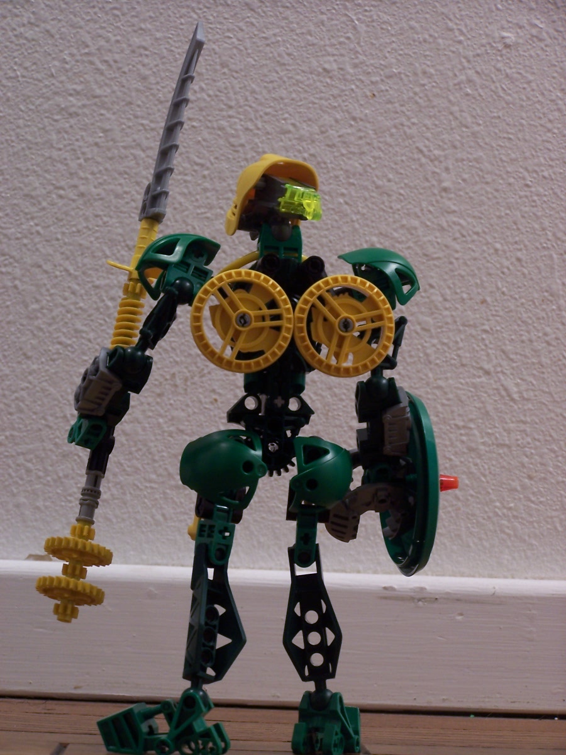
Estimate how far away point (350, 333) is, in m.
0.919
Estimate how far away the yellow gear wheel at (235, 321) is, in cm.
92.0
